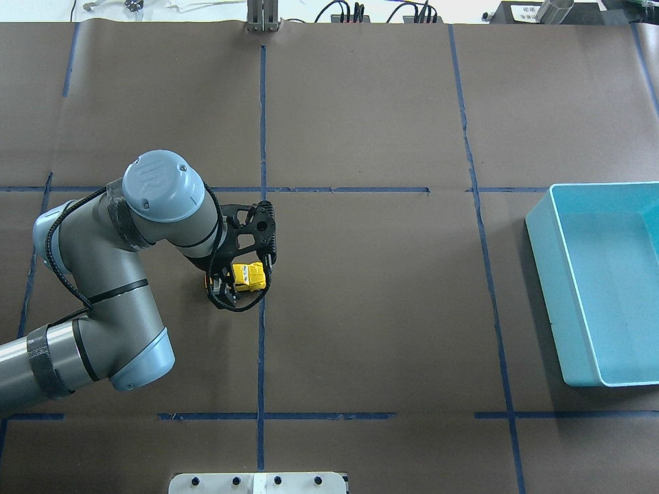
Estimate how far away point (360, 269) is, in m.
0.845
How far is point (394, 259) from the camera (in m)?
0.853
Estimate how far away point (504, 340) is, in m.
0.798
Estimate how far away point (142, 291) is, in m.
0.541
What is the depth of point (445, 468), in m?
0.735
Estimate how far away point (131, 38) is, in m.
1.024
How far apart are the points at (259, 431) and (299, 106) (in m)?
0.616
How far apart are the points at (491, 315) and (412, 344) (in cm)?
15.0
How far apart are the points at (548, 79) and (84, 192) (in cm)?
95.5
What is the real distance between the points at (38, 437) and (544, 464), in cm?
77.6
